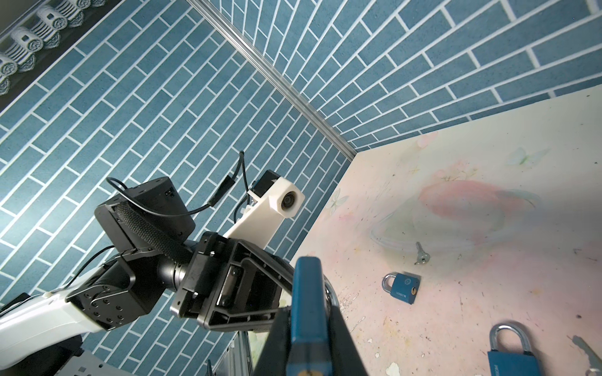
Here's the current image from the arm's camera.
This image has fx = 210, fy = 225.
[request] What's the distance between the small silver key seen at <423, 257> and the blue padlock seen at <404, 289>? (Unit: metres)
[reply] 0.061 m
[request] how long is the thing, the blue padlock seen at <404, 289>
(Unit: metres)
[reply] 0.063 m
[request] From this vantage point, how far off is the blue padlock seen at <404, 289>? (Unit: metres)
[reply] 0.329 m
